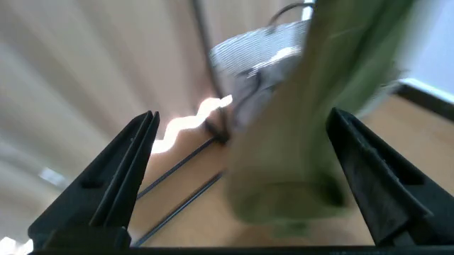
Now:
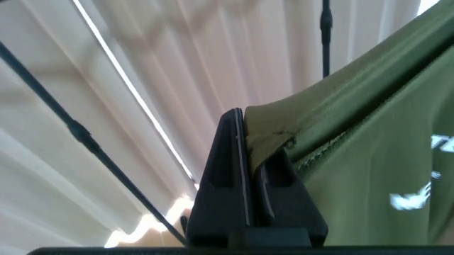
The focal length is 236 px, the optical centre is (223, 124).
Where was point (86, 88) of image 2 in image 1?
out of view
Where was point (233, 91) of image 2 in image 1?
[77, 51]
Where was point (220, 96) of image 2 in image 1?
[59, 59]
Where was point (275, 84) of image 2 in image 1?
[144, 40]
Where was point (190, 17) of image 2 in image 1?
out of view
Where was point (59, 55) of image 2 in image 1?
out of view
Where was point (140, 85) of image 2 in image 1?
out of view
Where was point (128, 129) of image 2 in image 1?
out of view
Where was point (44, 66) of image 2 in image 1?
out of view
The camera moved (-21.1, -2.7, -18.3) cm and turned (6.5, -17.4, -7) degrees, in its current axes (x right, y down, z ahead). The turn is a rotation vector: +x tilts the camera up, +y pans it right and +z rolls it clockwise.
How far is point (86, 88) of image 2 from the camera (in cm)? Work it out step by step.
Match in image 1: out of view, so can't triangulate
Estimated depth ≈ 78.2 cm
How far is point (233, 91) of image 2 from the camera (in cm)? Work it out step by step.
Match in image 1: (77, 51)
Lens distortion: small
Without the rotation = (77, 51) rotated by (-6.5, 17.4, 7) degrees = (172, 76)
Parallax in x = 172 - 233 = -61 px
Pixels from centre = 172 - 223 = -51 px
Depth = (focal length * move right - pixels from centre * move ahead) / parallax = (236 * (-21.1) - (-51) * (-18.3)) / (-61) = (-4979.6 - 933.3) / (-61) = -5912.9 / (-61) = 96.9 cm
